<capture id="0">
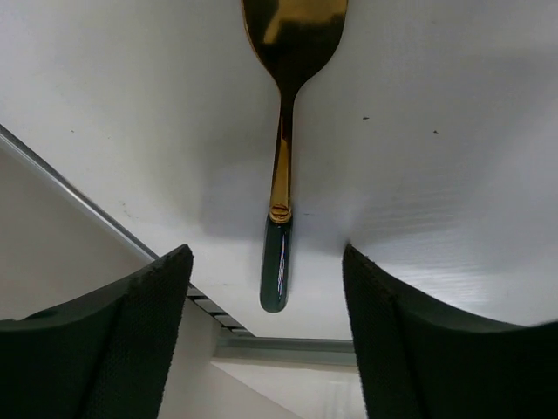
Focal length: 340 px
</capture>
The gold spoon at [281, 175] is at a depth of 11.6cm.
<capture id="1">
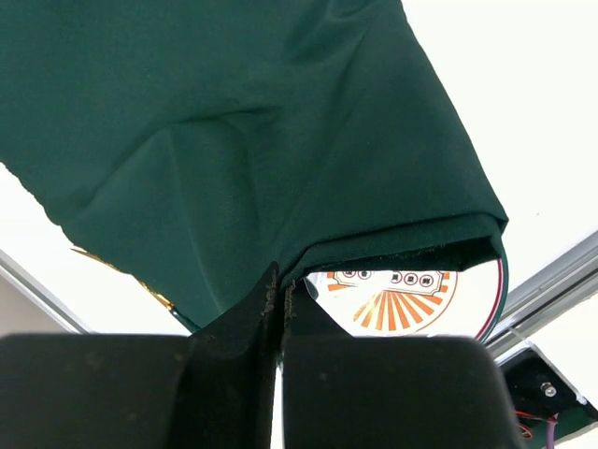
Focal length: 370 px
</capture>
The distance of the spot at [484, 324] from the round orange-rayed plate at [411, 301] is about 6.9cm.
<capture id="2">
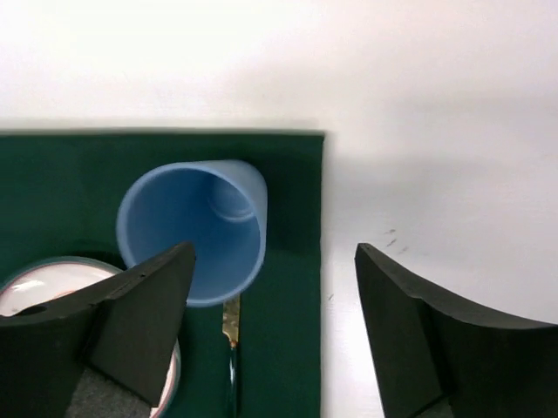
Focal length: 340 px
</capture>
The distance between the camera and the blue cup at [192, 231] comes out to 27.8cm.
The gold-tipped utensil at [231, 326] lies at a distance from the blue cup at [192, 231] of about 12.3cm.
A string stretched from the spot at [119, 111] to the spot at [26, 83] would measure 9.6cm.
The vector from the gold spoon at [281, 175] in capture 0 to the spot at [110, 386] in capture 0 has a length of 7.6cm.
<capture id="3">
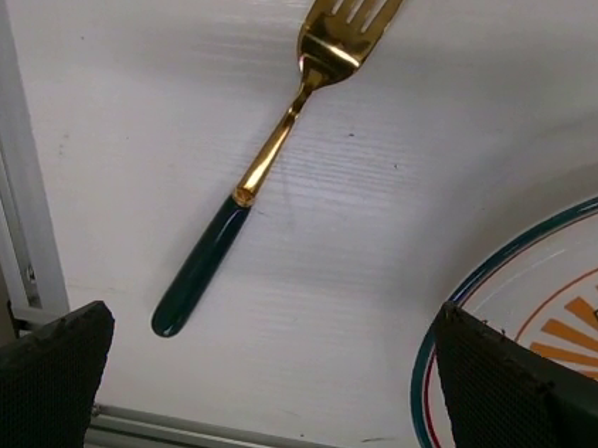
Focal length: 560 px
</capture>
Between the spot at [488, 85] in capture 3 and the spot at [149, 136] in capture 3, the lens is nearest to the spot at [488, 85] in capture 3.
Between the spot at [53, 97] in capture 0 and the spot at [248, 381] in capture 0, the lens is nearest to the spot at [53, 97] in capture 0.
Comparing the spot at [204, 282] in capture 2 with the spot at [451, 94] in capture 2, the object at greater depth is the spot at [451, 94] in capture 2.
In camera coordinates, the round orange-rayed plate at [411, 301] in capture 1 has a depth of 34.3cm.
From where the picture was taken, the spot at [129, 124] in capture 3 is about 21.4cm away.
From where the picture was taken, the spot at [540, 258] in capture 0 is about 12.7cm away.
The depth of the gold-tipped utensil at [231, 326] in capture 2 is 34.4cm.
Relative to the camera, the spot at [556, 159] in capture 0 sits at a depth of 9.3cm.
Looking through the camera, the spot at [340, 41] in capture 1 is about 26.2cm away.
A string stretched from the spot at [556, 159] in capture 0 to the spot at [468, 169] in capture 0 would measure 2.2cm.
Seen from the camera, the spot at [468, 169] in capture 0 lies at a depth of 10.2cm.
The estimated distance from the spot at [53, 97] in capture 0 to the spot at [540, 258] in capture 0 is 18.2cm.
